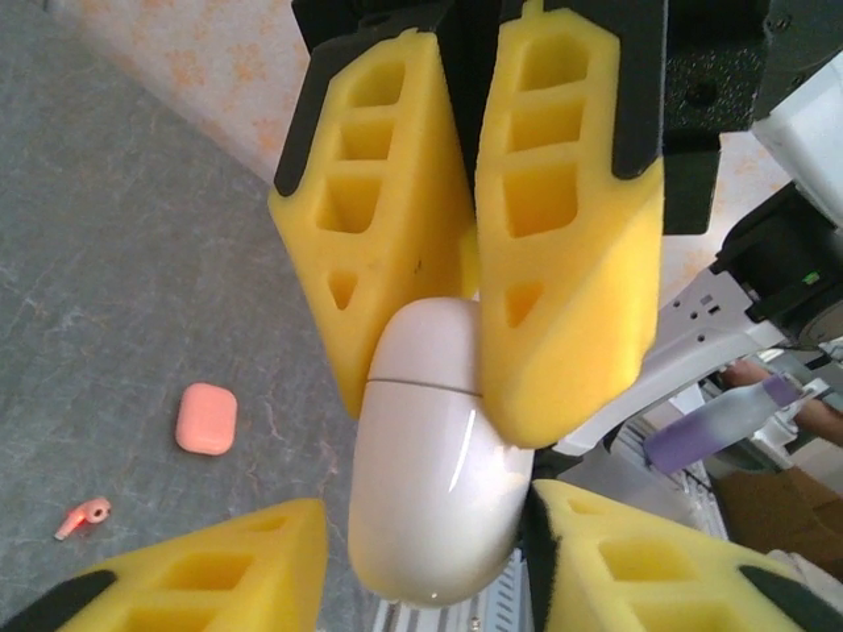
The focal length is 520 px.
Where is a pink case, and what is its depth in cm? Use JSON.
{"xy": [206, 421], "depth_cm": 41.1}
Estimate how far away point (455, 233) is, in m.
0.10
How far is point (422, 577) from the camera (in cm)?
7.1
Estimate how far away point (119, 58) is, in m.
0.71
